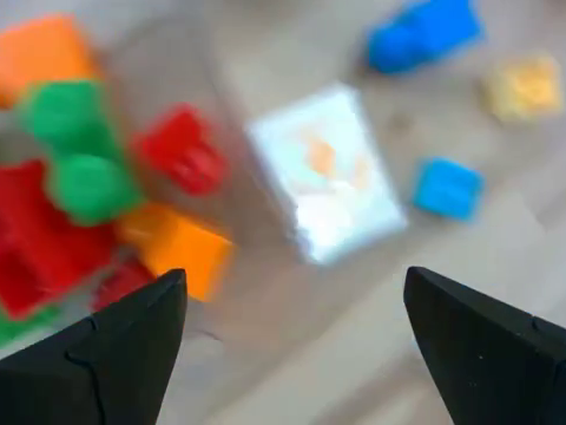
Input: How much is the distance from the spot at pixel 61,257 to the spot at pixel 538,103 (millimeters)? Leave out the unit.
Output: 287
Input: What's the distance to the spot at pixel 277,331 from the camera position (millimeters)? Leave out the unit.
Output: 253
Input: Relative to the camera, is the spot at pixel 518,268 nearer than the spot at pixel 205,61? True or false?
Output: False
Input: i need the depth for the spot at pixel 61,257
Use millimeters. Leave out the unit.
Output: 164
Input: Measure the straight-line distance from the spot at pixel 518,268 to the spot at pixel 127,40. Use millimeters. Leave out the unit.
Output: 303
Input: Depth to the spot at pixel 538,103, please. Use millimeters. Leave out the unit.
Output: 249
